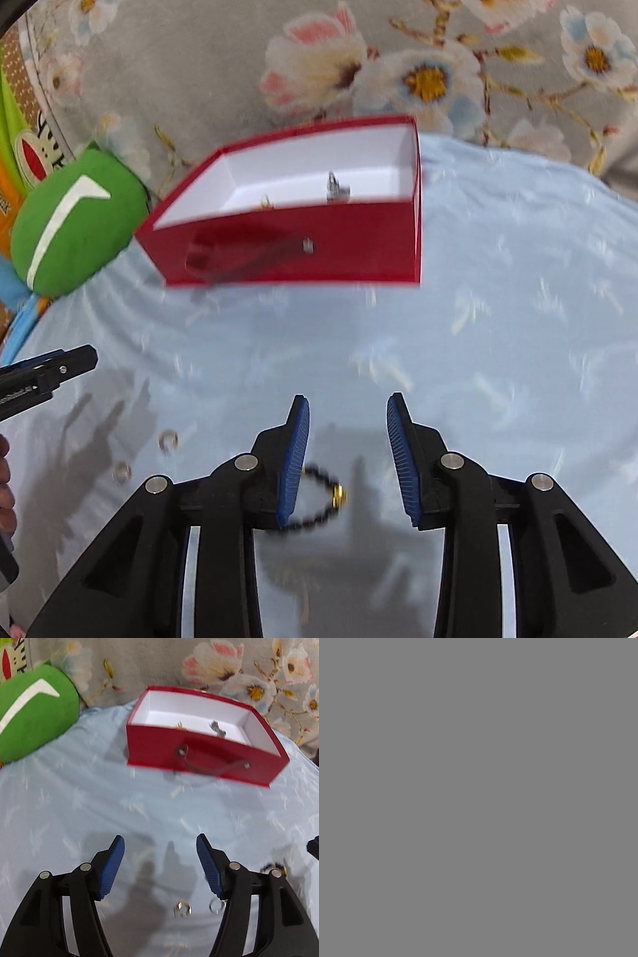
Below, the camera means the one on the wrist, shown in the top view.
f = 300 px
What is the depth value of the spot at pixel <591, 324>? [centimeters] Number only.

19.5

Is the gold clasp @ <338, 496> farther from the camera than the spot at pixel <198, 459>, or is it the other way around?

spot at pixel <198, 459>

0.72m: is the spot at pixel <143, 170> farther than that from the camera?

nope

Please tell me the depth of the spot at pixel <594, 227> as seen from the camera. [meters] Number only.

0.274

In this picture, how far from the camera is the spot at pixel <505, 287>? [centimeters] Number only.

25.0

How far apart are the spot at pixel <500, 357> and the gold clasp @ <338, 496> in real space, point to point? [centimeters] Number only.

15.5

